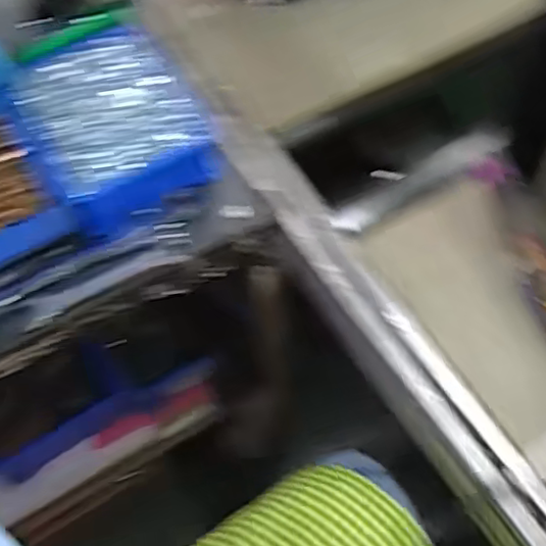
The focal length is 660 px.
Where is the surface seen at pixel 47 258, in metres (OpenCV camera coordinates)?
(-0.212, -0.014, 0.627)

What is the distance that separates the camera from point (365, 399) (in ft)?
3.644

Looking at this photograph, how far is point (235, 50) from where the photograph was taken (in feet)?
2.802

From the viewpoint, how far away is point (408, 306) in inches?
24.57

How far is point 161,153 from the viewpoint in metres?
0.615

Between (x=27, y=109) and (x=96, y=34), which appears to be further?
(x=96, y=34)

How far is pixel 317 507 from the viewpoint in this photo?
24.20 inches

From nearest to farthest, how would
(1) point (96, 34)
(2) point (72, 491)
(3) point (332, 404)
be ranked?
(1) point (96, 34)
(2) point (72, 491)
(3) point (332, 404)

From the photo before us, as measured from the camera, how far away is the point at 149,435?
0.962 meters

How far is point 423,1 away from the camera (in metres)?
0.865

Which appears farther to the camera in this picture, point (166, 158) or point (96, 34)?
point (96, 34)

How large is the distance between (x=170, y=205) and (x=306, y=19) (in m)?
0.370

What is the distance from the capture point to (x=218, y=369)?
3.353 feet

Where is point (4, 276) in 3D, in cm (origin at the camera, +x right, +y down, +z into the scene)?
(-24.8, 0.3, 61.8)

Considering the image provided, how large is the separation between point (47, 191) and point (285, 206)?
0.742 feet

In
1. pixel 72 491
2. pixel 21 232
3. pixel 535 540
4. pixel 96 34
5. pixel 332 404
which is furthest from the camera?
pixel 332 404

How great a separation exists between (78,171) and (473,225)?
1.233 ft

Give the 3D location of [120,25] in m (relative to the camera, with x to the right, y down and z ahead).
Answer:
(-0.165, -0.270, 0.716)

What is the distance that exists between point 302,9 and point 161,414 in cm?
60.7

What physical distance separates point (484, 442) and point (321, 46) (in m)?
0.557

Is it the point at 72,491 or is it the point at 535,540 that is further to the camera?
the point at 72,491

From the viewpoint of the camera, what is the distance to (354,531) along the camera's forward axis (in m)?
0.598

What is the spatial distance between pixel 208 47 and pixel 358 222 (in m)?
0.335
